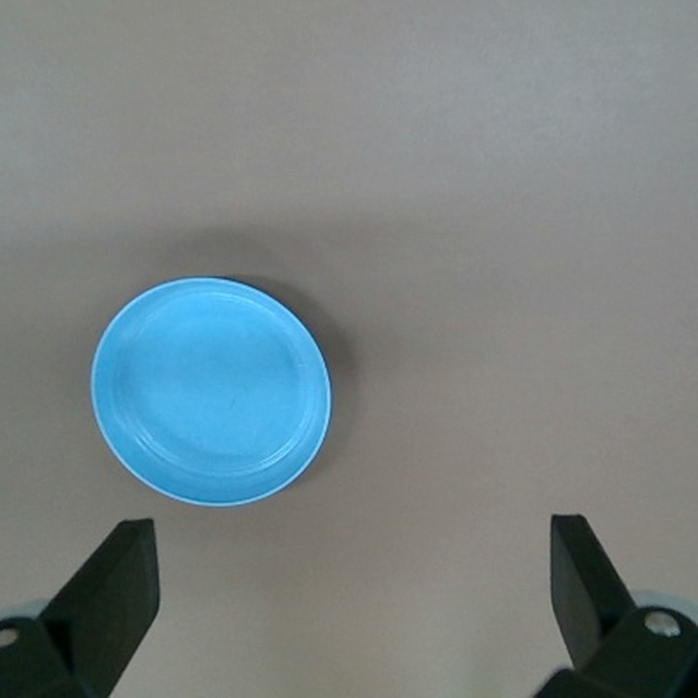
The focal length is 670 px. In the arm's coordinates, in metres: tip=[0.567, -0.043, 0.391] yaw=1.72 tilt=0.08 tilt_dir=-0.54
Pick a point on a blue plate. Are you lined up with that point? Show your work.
Blue plate: pixel (211, 394)
Where the gripper would land: (404, 274)
Gap right in the image ≈ -0.166 m
Gap up in the image ≈ -0.100 m
Image right, in the arm's axes = (cos(yaw), sin(yaw)) = (cos(1.72), sin(1.72)) = (-0.149, 0.989)
Image up, in the arm's axes = (-sin(yaw), cos(yaw)) = (-0.989, -0.149)
Move = gap right × image right + gap up × image up = -0.166 × (-0.149, 0.989) + (-0.100) × (-0.989, -0.149) = (0.124, -0.149) m
Goal = tip + move = (0.567, -0.043) + (0.124, -0.149) = (0.691, -0.192) m
Distance to move = √(0.124² + (-0.149)²) = 0.194 m
Lined up (within 0.02 m)? 0.194 ≥ 0.02, so no
